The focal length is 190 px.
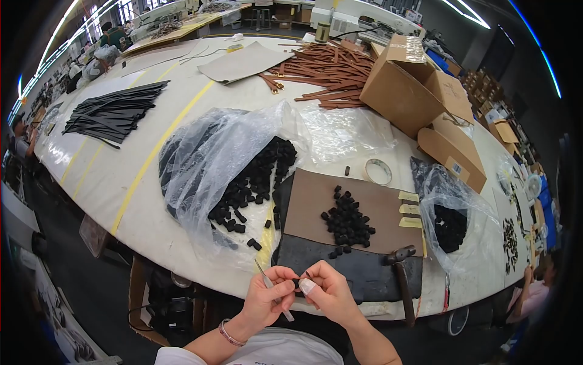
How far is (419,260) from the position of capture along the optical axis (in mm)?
340

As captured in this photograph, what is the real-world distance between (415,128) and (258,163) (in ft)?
1.809

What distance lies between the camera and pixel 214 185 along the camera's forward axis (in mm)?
262

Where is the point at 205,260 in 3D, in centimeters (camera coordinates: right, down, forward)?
(-13.5, 12.8, 26.9)

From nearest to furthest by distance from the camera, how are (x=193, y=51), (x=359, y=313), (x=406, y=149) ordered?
(x=359, y=313) < (x=406, y=149) < (x=193, y=51)

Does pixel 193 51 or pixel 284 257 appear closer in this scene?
pixel 284 257

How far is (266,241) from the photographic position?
35.6cm

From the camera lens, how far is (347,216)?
36.8 cm

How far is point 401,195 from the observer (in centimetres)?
41.5

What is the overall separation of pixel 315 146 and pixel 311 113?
13.8cm

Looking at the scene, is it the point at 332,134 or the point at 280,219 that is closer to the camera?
the point at 280,219

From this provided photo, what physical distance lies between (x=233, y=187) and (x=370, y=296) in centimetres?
37.4

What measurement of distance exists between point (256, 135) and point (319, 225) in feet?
0.693

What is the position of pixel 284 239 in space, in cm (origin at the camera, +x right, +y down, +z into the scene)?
(-0.4, 10.8, 34.7)

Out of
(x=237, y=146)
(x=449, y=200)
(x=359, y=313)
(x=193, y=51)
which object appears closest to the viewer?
(x=359, y=313)

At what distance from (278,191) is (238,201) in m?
0.089

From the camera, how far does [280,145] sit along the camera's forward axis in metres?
0.454

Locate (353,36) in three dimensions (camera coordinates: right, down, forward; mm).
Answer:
(488, -1070, 993)

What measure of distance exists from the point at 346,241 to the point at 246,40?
110.5 centimetres

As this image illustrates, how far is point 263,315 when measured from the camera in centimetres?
21.8

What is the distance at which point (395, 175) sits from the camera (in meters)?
0.469

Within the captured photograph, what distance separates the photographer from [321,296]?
0.209 metres
